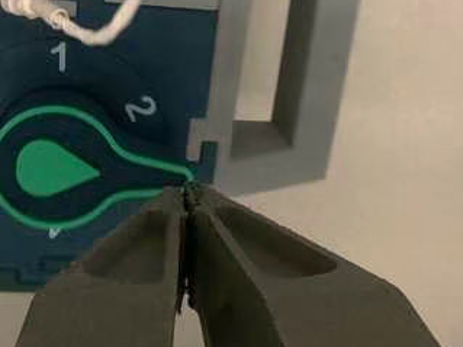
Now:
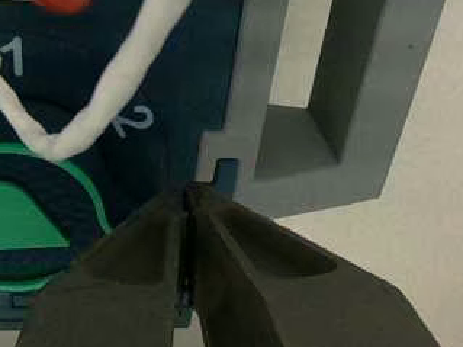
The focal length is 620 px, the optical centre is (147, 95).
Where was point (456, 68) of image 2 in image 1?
[395, 116]
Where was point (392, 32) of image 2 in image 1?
[321, 47]
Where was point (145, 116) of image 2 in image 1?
[150, 105]
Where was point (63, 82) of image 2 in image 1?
[92, 78]
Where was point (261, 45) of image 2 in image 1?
[230, 54]
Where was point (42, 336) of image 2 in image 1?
on the gripper
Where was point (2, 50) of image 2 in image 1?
[52, 51]
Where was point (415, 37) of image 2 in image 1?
[337, 50]
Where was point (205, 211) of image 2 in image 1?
on the gripper
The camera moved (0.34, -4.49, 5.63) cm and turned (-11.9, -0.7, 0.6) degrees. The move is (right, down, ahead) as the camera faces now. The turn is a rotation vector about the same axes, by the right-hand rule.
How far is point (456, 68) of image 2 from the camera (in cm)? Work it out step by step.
In image 1: (395, 116)
Lens distortion: small
Corrected for the turn = (395, 116) rotated by (11.9, 0.7, -0.6) degrees = (407, -17)
Disparity in y = -17 - 68 = -85 px
Pixels from centre = -17 - 95 = -112 px
Depth = (focal length · move down - pixels from centre · move ahead) / disparity = (620 · (-4.49) - (-112) · 5.63) / (-85) = (-2783.8 - (-630.56)) / (-85) = -2153.24 / (-85) = 25.3 cm
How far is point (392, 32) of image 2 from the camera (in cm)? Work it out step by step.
In image 1: (321, 47)
Lens distortion: small
Corrected for the turn = (321, 47) rotated by (11.9, 0.7, -0.6) degrees = (335, -89)
Disparity in y = -89 - 32 = -121 px
Pixels from centre = -89 - 95 = -184 px
Depth = (focal length · move down - pixels from centre · move ahead) / disparity = (620 · (-4.49) - (-184) · 5.63) / (-121) = (-2783.8 - (-1035.92)) / (-121) = -1747.88 / (-121) = 14.4 cm
